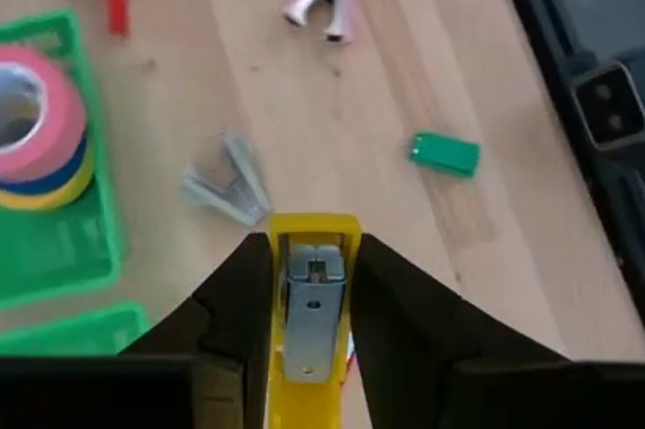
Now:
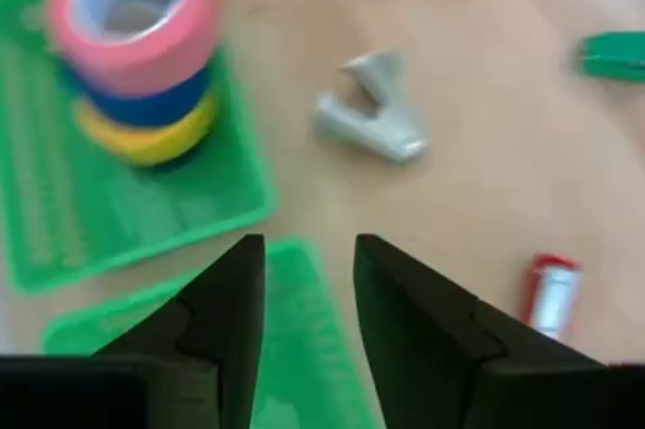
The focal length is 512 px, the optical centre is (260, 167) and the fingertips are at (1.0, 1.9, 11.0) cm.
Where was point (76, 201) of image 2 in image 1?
out of view
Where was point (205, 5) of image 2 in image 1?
[73, 107]
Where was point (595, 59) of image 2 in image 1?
[420, 154]
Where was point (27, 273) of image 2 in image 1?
out of view
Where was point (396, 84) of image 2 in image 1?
[250, 163]
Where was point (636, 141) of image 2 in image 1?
[441, 224]
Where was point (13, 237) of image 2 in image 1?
out of view
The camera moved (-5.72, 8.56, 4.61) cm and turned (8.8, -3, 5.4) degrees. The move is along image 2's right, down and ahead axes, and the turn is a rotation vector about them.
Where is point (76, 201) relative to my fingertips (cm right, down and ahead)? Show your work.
Match in image 1: out of view, so can't triangulate
Estimated depth ≈ 26.0 cm
Right of the camera = (x - centre x) × depth / focal length = (76 - 260) × 26.0 / 512 = -9.3 cm
Down from the camera = (y - centre y) × depth / focal length = (201 - 167) × 26.0 / 512 = 1.7 cm
Offset = (right, down, depth) - fingertips = (-9.3, 1.7, 26.0) - (1.0, 1.9, 11.0) = (-10.3, -0.2, 15.0) cm
Is that point where the fingertips would close? no
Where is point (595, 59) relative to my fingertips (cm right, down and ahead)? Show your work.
Match in image 1: (420, 154)
Lens distortion: small
Corrected for the turn = (420, 154) rotated by (-8.8, 3, -5.4) degrees = (453, 217)
Shift in y = 217 - 59 = 158 px
Pixels from centre = 217 - 167 = 50 px
Depth = (focal length × move down - pixels from centre × move ahead) / shift = (512 × 8.56 - 50 × 4.61) / 158 = (4382.72 - 230.5) / 158 = 4152.22 / 158 = 26.3 cm
Right of the camera ≈ 17.4 cm
Down from the camera ≈ -5.7 cm
Offset = (right, down, depth) - fingertips = (17.4, -5.7, 26.3) - (1.0, 1.9, 11.0) = (16.4, -7.6, 15.3) cm
Is that point where the fingertips would close? no
